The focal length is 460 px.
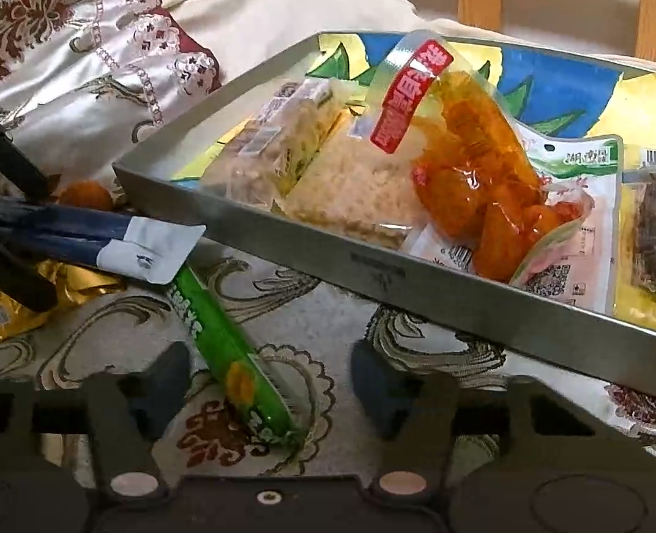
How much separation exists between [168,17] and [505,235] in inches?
14.92

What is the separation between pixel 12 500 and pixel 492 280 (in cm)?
14.8

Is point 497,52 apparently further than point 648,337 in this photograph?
Yes

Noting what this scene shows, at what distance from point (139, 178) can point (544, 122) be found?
268mm

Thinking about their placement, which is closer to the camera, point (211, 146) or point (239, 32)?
point (211, 146)

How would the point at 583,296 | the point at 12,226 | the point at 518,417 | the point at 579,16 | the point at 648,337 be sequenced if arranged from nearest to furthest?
the point at 518,417, the point at 648,337, the point at 583,296, the point at 12,226, the point at 579,16

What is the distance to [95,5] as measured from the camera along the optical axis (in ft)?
1.35

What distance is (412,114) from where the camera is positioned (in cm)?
18.2

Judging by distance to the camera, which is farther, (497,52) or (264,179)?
(497,52)

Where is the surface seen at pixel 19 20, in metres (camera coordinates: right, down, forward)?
(-0.314, -0.256, 0.345)

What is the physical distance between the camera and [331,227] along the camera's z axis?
211 millimetres

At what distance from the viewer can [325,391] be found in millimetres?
158

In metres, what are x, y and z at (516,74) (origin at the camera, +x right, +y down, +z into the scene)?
(0.151, -0.146, 0.314)

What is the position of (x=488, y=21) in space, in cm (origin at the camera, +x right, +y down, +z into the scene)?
(17.0, -24.3, 39.9)

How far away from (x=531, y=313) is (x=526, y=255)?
2.3cm

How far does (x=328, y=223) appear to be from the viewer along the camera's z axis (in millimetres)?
211

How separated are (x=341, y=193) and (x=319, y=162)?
32mm

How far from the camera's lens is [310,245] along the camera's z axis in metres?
0.19

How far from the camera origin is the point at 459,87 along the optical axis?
0.17 m

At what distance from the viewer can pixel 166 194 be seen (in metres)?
0.24

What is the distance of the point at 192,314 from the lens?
180 millimetres

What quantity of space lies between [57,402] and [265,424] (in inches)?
3.10

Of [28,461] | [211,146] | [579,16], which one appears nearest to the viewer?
[28,461]
